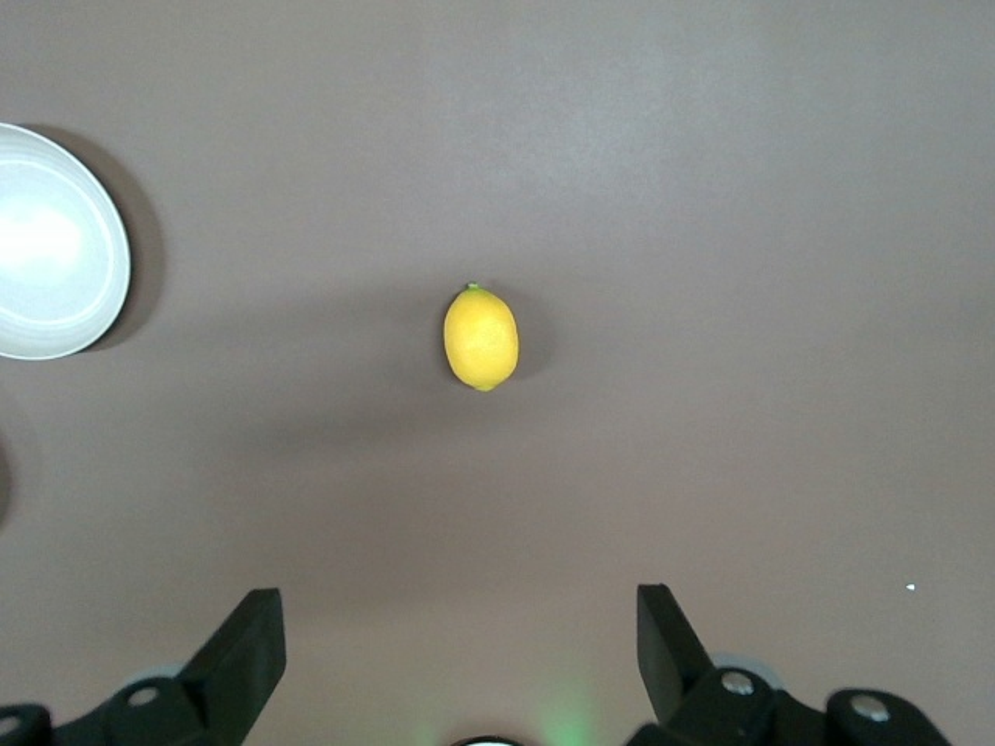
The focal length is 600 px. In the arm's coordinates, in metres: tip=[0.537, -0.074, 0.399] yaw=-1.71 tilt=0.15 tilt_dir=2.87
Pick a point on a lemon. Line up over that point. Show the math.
Lemon: at (479, 339)
Going straight down, the gripper lands at: (491, 339)
Gap right in the image ≈ -0.010 m
Gap up in the image ≈ 0.001 m
Image right, in the arm's axes = (cos(yaw), sin(yaw)) = (cos(-1.71), sin(-1.71)) = (-0.139, -0.990)
Image up, in the arm's axes = (-sin(yaw), cos(yaw)) = (0.990, -0.139)
Move = gap right * image right + gap up * image up = -0.010 * (-0.139, -0.990) + 0.001 * (0.990, -0.139) = (0.002, 0.010) m
Goal = tip + move = (0.537, -0.074) + (0.002, 0.010) = (0.539, -0.064) m
Distance to move = sqrt(0.002^2 + 0.010^2) = 0.010 m
Lined up before moving (within 0.02 m)? 0.010 < 0.02, so yes
